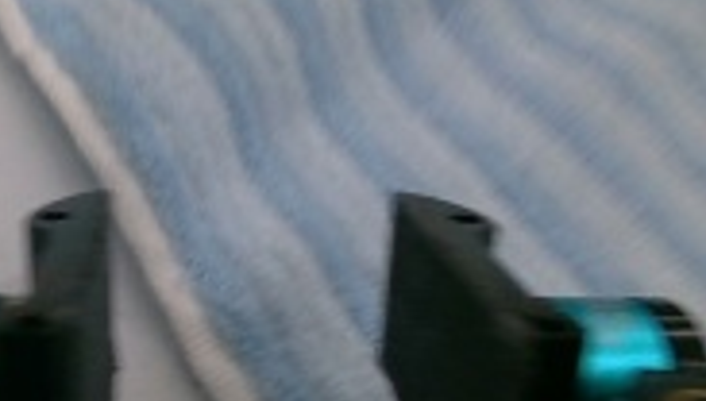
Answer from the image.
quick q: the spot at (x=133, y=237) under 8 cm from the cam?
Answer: no
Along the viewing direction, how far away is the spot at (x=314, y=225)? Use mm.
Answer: 142 mm
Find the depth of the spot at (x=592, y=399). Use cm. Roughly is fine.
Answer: 8 cm
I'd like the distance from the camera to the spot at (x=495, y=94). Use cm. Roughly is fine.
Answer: 17 cm
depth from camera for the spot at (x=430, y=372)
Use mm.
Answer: 91 mm
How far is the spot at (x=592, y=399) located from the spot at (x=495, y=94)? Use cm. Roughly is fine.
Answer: 10 cm
